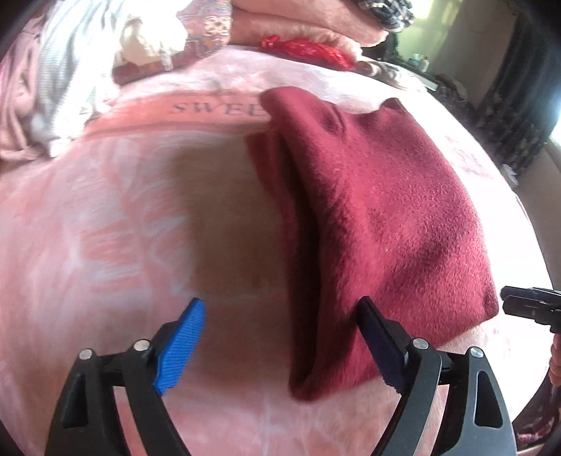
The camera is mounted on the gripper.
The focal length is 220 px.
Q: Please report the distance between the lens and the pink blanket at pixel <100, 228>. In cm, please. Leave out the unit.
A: 16.6
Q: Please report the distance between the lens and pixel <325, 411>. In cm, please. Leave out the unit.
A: 11.8
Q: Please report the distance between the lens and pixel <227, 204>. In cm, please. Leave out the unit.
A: 19.9
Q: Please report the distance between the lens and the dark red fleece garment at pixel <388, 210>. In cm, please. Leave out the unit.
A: 15.4
